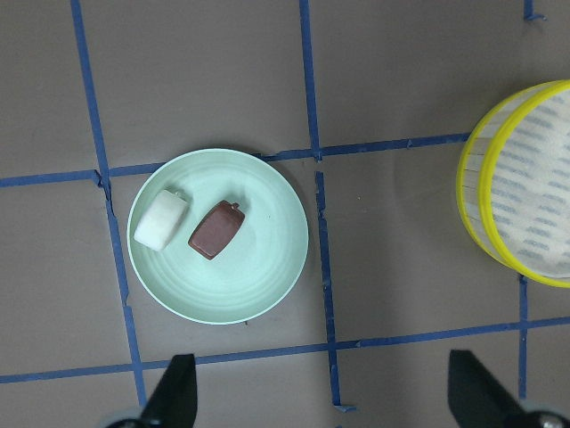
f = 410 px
> Is the red-brown bun at <216, 230> left or right of the robot hand? Answer in JSON.
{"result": "left"}
> Please find the distance between the white bun at <160, 221> and the gripper's fingertips. In centimeters, please. No need to be exact. Answer in JSON.
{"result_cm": 32}
> With 60 centimetres more along my pointing direction, would I still be short of the red-brown bun at <216, 230>? Answer in JSON.
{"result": false}
> In this wrist-cam shot, should you move up or down to point straight at the red-brown bun at <216, 230>? Answer in JSON.
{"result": "up"}
